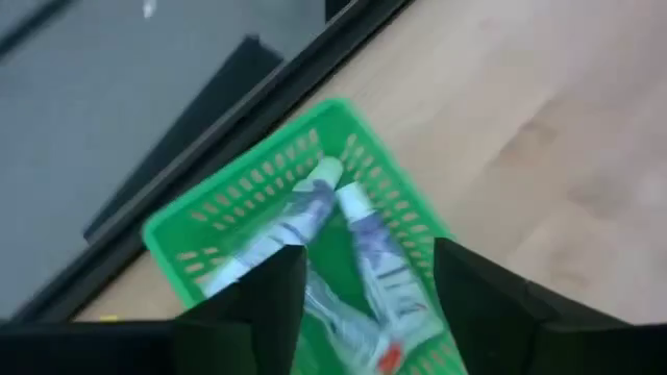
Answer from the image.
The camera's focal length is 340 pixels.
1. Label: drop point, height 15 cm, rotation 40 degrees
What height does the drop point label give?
15 cm
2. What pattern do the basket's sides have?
The sides have rows of small slot-shaped holes.
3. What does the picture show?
A blurry view past two black gripper fingers shows a green plastic basket holding white and purple tubes on a light wooden surface, beside a dark-framed grey area.
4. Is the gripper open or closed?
It is open.
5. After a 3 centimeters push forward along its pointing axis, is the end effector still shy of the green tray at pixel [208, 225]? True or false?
True.
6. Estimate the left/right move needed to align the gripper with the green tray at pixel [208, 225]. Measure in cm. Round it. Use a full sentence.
I need to move sideways to line up with the green tray at pixel [208, 225], and the move is 7 centimeters left.
